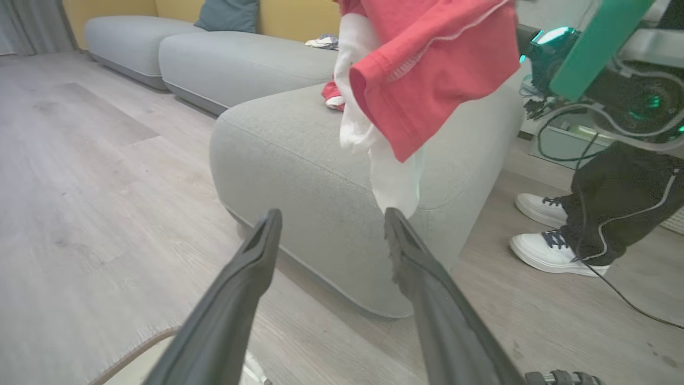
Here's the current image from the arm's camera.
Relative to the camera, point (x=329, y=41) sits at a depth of 127.0 cm.
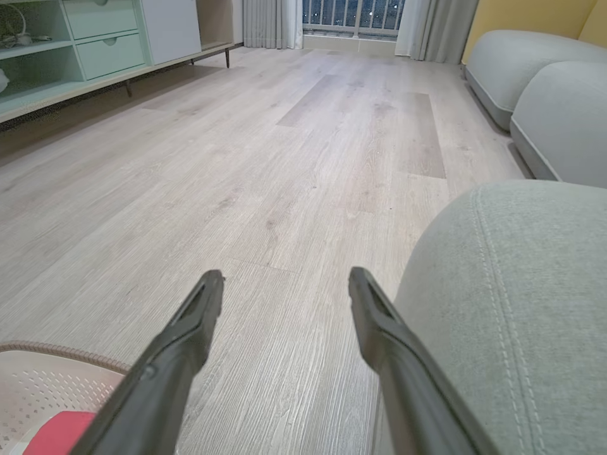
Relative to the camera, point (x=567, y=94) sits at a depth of 97.6 cm.
